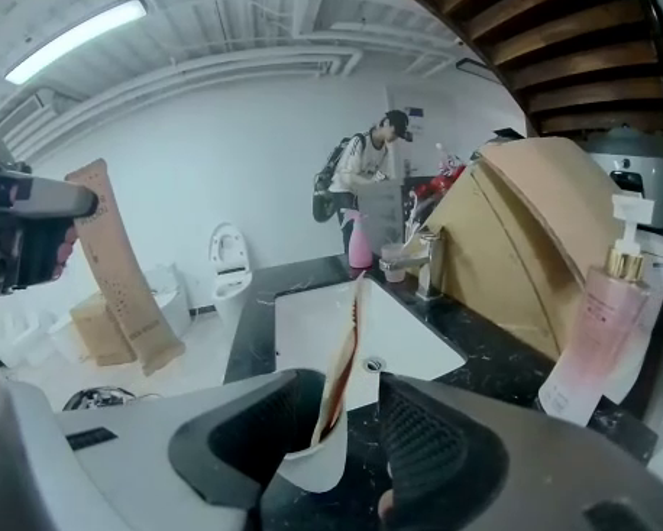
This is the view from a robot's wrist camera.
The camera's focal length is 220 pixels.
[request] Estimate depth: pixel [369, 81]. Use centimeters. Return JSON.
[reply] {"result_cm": 220.4}
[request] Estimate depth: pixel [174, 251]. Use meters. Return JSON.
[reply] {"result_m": 2.173}
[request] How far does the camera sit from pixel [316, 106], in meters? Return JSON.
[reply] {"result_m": 2.157}
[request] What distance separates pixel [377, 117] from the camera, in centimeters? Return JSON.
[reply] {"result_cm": 235.7}
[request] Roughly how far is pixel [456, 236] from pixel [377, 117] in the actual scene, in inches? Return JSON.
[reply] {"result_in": 104.4}
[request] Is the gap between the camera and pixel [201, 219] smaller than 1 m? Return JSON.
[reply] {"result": false}
